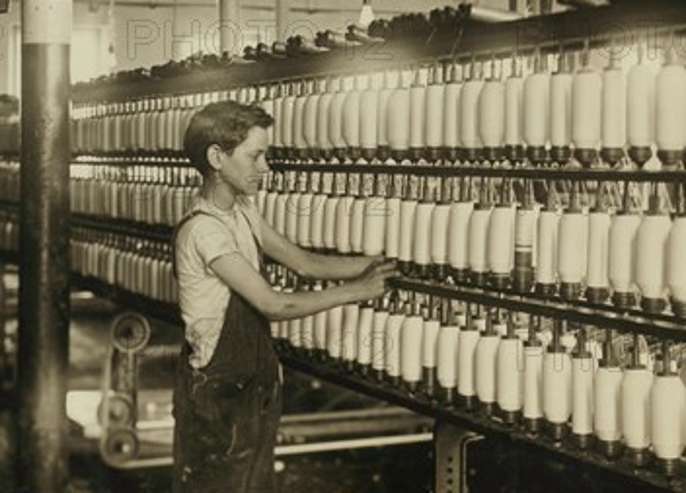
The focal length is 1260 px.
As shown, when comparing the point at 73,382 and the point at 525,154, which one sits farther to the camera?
the point at 73,382

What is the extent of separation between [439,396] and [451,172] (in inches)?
29.7

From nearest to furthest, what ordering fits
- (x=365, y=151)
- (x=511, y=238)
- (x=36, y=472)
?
(x=511, y=238), (x=365, y=151), (x=36, y=472)

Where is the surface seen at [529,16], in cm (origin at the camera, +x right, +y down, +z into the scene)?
(57, -71, 389)

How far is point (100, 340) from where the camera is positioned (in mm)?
11439

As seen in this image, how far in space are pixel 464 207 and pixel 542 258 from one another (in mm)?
448

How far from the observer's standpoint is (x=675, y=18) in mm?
3362

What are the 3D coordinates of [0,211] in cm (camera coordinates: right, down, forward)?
(-274, -28, 1001)

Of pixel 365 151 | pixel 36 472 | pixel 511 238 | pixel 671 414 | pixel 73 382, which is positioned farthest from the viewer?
pixel 73 382

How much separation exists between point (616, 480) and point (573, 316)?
49 centimetres

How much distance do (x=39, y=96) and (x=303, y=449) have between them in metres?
2.23

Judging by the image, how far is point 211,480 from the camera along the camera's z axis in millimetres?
4009

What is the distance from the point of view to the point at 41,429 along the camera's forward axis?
6141 mm

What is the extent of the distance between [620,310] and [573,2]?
0.88 m

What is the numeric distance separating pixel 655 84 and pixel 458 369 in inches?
50.2

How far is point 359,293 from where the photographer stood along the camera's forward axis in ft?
13.5

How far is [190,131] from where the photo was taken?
159 inches

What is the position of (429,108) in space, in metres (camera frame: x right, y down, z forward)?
(0.29, -0.47, 4.25)

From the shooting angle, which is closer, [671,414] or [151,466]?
[671,414]

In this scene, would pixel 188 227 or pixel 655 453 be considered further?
pixel 188 227

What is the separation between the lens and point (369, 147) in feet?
15.2

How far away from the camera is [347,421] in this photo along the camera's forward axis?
694cm

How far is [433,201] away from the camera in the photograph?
14.3 ft
